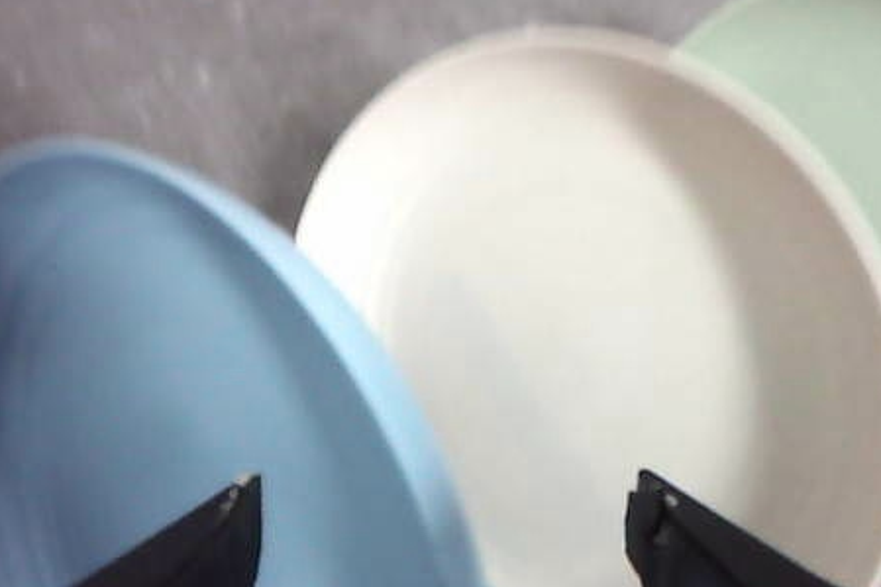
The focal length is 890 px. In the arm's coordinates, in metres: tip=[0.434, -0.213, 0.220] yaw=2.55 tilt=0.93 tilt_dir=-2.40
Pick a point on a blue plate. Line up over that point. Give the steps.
Blue plate: at (130, 346)
Where the gripper would land: (409, 546)
Offset right in the image ≈ -0.054 m
Offset up in the image ≈ 0.059 m
Image right, in the arm's axes = (cos(yaw), sin(yaw)) = (cos(2.55), sin(2.55)) = (-0.830, 0.558)
Image up, in the arm's axes = (-sin(yaw), cos(yaw)) = (-0.558, -0.830)
Move = offset right × image right + offset up × image up = -0.054 × (-0.830, 0.558) + 0.059 × (-0.558, -0.830) = (0.012, -0.079) m
Goal = tip + move = (0.434, -0.213) + (0.012, -0.079) = (0.446, -0.292) m
Length of the move = √(0.012² + (-0.079)²) = 0.080 m
Lined up to begin with (within 0.02 m)? 0.080 ≥ 0.02, so no
